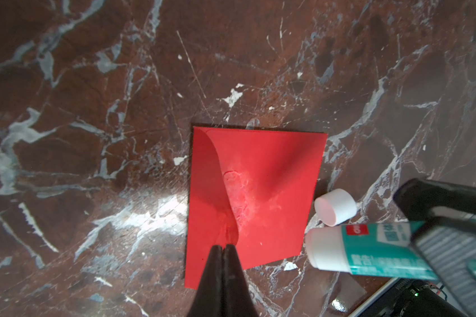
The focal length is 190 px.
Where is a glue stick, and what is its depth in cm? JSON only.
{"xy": [363, 249], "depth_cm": 9.4}
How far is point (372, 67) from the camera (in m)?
0.156
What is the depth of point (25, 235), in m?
0.098
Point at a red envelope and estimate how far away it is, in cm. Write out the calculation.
Pixel: (270, 167)
Edges: (251, 267), (259, 129)
Apparent size = √((259 − 251)² + (267 − 129)²) = 138 px
Actual size ≈ 11.0 cm
Distance = focal length × actual size ÷ apparent size = 190 × 11.0 ÷ 138 = 15.1 cm
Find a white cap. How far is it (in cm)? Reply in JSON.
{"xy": [336, 206], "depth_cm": 15.3}
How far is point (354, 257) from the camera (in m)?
0.095
